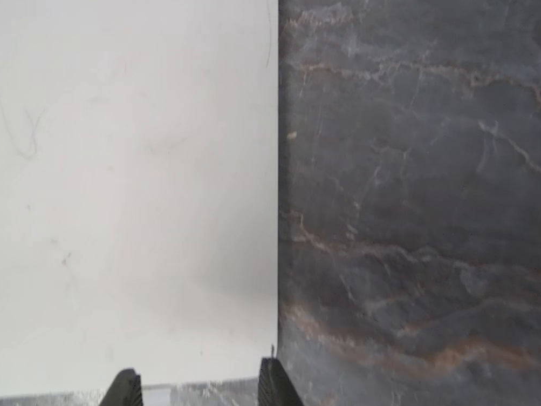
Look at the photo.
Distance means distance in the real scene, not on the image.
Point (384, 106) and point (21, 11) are 0.154 m apart.
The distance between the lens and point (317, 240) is 0.159 m.
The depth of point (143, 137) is 0.143 m.
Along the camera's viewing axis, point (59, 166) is 0.132 m out.
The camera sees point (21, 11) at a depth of 0.127 m.
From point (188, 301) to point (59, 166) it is 0.075 m.
